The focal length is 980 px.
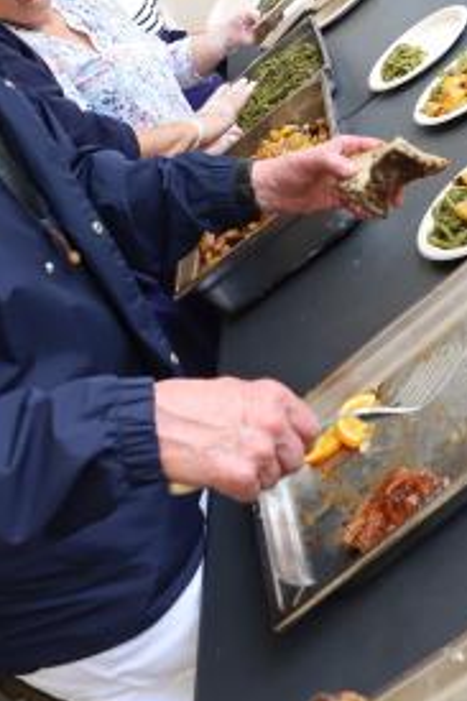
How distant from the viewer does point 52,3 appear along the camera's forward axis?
395 cm

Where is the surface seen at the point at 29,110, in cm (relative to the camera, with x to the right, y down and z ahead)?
(-46, -54, 221)

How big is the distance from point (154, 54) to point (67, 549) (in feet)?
8.40

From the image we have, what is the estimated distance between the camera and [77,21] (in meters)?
4.00

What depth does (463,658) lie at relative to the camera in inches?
47.2

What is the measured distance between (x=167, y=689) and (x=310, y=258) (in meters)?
1.02

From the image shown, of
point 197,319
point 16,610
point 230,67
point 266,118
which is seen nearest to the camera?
point 16,610

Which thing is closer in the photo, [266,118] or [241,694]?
[241,694]

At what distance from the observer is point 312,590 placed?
5.13ft

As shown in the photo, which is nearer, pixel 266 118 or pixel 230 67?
pixel 266 118

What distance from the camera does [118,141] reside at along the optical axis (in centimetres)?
301

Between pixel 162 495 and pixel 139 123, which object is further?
pixel 139 123

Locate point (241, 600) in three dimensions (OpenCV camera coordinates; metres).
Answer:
(0.02, 0.40, 1.71)

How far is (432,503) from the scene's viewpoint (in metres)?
1.45

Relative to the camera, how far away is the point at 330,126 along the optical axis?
2.87m

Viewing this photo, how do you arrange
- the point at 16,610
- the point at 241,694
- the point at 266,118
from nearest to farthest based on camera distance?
the point at 241,694
the point at 16,610
the point at 266,118

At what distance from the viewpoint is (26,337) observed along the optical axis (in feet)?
6.08

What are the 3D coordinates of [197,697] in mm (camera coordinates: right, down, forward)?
(-50, 515, 1601)

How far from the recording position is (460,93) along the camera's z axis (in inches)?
98.0

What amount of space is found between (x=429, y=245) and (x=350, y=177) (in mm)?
274

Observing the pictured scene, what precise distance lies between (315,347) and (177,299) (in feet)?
1.98

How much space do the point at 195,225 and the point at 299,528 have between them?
1095 millimetres

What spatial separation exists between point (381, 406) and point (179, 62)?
3.12 m
